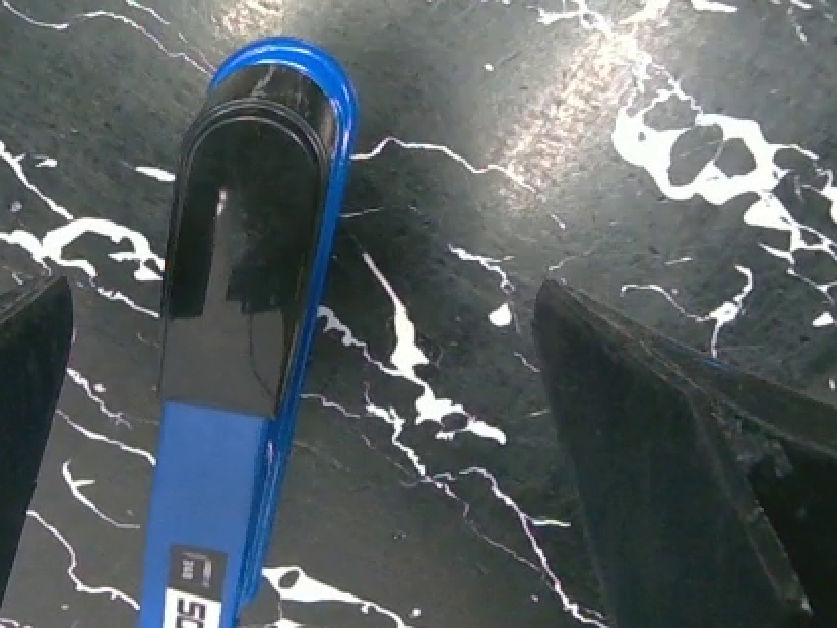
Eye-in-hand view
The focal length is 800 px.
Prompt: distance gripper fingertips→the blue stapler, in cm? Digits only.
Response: 3.2

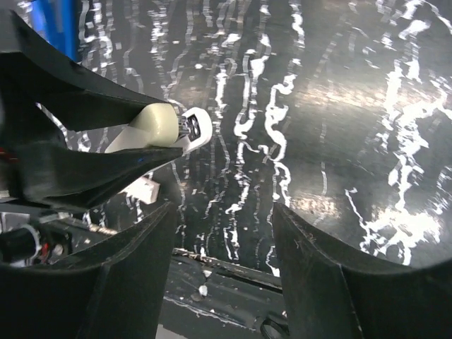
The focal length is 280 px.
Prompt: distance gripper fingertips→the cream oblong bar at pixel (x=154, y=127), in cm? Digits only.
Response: 7.4

